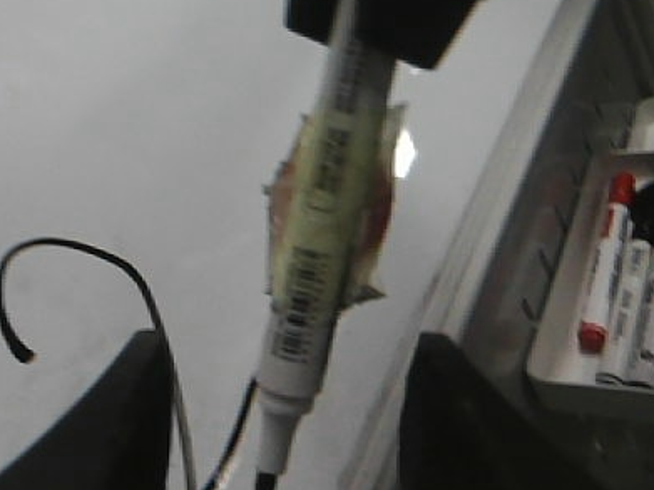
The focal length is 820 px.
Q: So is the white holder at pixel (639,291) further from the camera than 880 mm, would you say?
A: no
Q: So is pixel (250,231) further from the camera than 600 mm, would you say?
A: no
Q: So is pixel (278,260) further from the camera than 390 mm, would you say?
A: no
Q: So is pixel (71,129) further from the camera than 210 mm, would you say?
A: yes
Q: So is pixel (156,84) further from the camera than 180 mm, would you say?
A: yes
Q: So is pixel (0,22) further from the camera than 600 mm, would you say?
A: no
